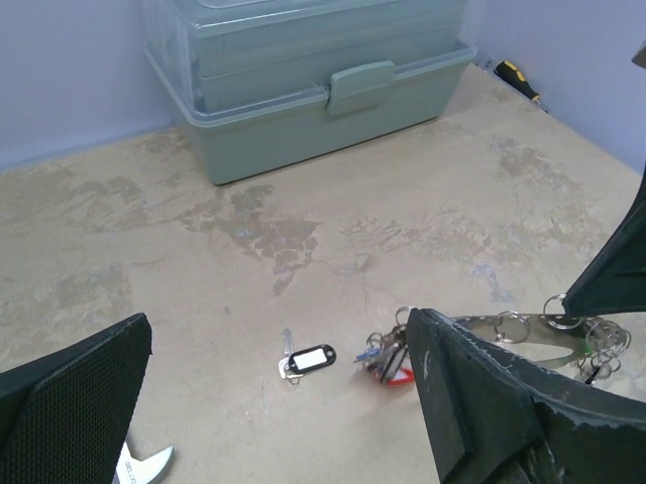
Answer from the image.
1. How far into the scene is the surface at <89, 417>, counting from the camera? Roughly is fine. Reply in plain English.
The estimated depth of the surface at <89, 417> from the camera is 4 inches.
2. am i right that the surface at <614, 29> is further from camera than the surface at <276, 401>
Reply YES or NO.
YES
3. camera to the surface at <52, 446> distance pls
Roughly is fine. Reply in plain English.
The camera sees the surface at <52, 446> at a depth of 3 inches.
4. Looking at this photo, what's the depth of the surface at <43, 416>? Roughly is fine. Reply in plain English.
The distance between the lens and the surface at <43, 416> is 3 inches.
